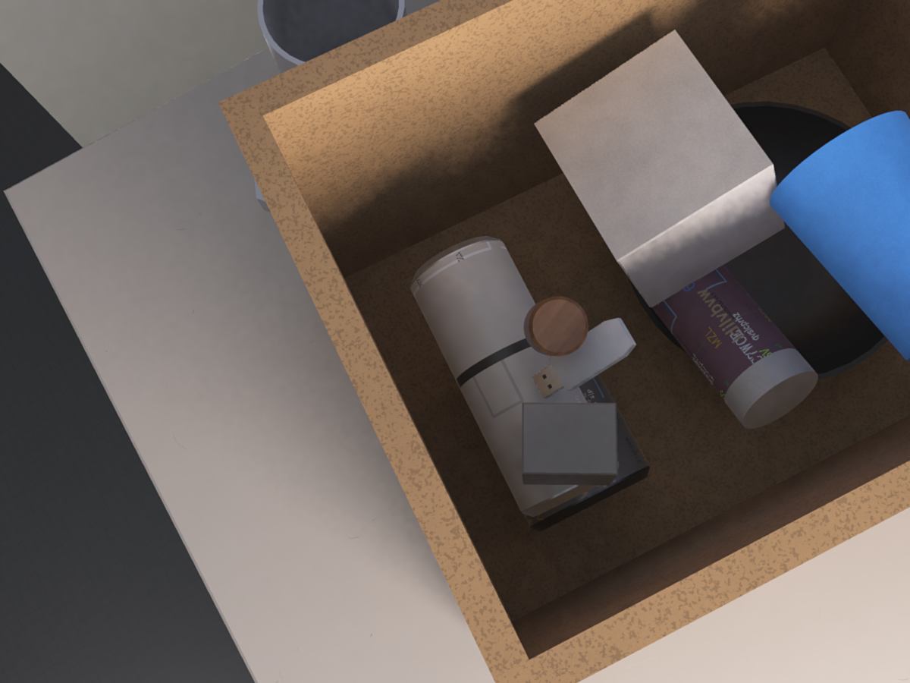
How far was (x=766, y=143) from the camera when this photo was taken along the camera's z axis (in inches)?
22.48

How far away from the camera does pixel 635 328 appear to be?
567 mm

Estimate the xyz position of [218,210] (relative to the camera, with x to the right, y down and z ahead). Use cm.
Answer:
(-15.4, -8.5, 59.8)

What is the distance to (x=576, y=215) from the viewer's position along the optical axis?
0.59 meters

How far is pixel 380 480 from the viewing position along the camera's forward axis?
0.55 m

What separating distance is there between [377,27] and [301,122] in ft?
0.74

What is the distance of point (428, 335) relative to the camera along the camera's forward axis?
0.57 m

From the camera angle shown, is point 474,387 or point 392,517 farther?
point 392,517

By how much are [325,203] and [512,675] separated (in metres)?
0.26

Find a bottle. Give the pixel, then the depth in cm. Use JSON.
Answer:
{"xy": [738, 348], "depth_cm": 44.8}

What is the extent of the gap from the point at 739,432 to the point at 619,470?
0.370ft

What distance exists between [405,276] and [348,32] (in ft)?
0.54

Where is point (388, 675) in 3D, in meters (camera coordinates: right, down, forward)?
(-0.038, 0.192, 0.527)

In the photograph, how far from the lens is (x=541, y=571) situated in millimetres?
535

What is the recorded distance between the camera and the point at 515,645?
31.9cm

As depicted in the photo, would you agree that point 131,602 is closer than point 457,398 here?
No

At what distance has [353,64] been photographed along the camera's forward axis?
374mm

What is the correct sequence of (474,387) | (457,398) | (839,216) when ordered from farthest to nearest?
(457,398) → (474,387) → (839,216)

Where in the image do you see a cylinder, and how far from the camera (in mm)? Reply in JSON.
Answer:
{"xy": [556, 326], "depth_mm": 394}
